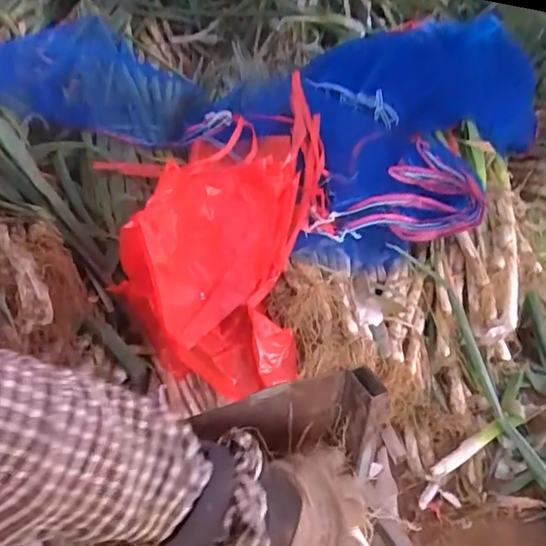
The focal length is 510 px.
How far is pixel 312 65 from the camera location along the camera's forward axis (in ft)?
3.822

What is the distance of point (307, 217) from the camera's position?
0.886 metres

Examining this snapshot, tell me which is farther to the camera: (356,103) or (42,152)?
(356,103)

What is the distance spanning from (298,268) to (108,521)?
563 mm

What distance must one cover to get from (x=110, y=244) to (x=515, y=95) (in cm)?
85.2

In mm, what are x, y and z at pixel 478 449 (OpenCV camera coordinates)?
(331, 286, 822)

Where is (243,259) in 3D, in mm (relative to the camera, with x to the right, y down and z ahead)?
(-50, -22, 864)

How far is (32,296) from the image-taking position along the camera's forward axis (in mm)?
651

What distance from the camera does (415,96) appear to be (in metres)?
1.072

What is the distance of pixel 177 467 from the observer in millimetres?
289

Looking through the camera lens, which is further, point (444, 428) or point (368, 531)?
point (444, 428)

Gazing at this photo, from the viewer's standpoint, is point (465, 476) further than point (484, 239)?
No

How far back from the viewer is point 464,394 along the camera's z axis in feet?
2.915

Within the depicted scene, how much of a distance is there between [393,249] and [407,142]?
244 millimetres

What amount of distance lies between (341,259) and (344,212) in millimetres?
85

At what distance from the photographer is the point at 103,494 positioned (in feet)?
0.869

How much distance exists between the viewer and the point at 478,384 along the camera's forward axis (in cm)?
91.4

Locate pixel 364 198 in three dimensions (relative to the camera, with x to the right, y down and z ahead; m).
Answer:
(0.170, -0.139, 0.946)

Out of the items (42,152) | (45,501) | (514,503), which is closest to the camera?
(45,501)

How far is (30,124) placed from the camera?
92.8 cm

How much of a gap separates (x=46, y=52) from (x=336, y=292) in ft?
2.588

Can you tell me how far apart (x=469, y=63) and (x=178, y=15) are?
129.2cm

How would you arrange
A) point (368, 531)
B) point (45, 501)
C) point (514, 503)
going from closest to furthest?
point (45, 501), point (368, 531), point (514, 503)
